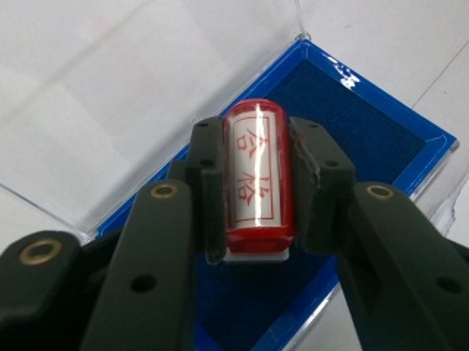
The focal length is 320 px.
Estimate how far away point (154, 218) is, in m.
0.070
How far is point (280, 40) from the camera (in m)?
0.175
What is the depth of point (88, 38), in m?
0.188
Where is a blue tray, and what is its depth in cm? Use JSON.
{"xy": [257, 300], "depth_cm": 11.8}
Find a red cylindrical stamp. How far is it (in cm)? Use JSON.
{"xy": [260, 196], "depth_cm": 10.0}
